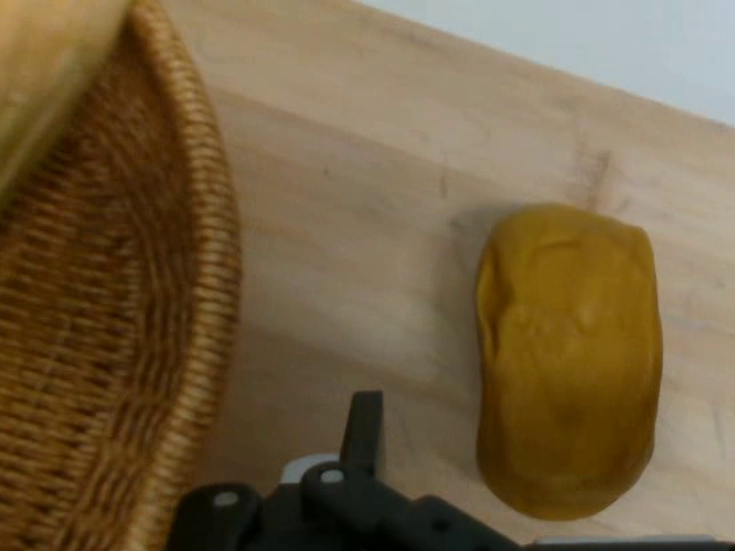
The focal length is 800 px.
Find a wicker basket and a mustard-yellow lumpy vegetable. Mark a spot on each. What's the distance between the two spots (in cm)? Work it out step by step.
Wicker basket: at (122, 374), depth ~ 26.1 cm
Mustard-yellow lumpy vegetable: at (571, 358), depth ~ 23.6 cm
Difference in the image plane ~ 14.1 cm
Depth difference = 26.1 - 23.6 = 2.5 cm
Straight-line distance = sqrt(difference in the image plane**2 + depth difference**2) = sqrt(14.1**2 + 2.5**2) = 14.3 cm
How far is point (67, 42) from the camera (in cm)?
18.2
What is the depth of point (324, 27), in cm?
28.7
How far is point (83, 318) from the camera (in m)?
0.264
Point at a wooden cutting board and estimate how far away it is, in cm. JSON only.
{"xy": [399, 199], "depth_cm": 27.9}
